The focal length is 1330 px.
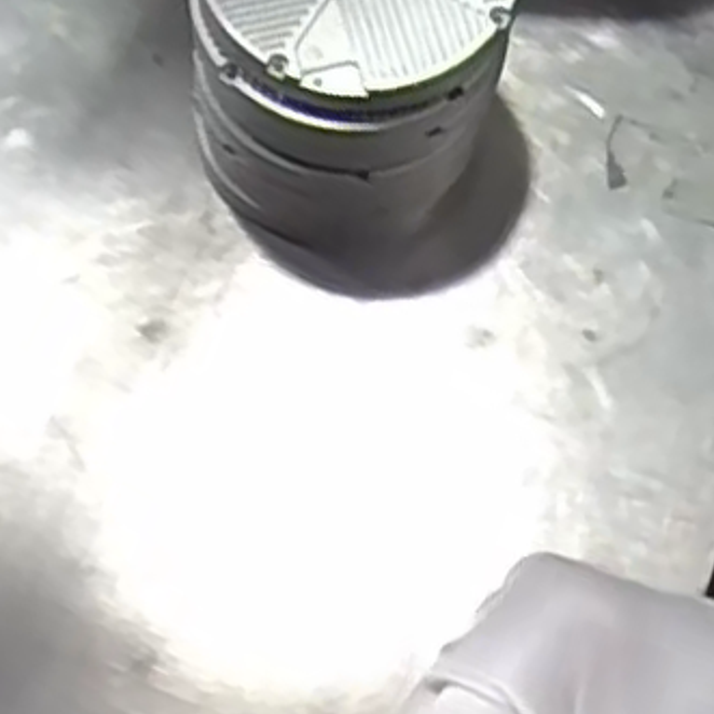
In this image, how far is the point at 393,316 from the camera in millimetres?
705

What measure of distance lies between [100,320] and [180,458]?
8.2cm

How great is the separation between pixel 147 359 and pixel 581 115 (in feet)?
0.895

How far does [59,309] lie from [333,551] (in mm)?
187

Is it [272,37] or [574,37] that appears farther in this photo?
[574,37]

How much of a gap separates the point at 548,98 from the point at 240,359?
0.228m

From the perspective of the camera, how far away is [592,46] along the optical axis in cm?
75.2

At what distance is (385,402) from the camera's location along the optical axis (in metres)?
0.678

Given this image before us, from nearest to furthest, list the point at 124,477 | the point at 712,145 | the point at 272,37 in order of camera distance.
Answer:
the point at 272,37
the point at 124,477
the point at 712,145

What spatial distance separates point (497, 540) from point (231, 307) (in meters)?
0.182

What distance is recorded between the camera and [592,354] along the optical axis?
676 mm

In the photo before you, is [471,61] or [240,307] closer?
[471,61]

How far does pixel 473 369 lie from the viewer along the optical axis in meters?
0.675

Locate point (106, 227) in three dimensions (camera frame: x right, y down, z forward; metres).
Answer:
(-0.131, -0.067, 0.701)

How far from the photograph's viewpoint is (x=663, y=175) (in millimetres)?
714

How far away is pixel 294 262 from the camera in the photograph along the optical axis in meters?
0.700

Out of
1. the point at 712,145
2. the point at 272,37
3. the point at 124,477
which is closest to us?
the point at 272,37

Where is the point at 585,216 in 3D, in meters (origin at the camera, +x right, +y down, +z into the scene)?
(0.122, -0.075, 0.711)

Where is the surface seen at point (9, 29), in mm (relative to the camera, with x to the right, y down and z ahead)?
(-194, -183, 754)

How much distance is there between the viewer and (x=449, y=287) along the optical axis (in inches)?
27.61

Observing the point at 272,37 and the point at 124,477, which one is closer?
the point at 272,37

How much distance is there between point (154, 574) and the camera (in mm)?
638

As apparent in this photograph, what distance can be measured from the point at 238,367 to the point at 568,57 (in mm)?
259
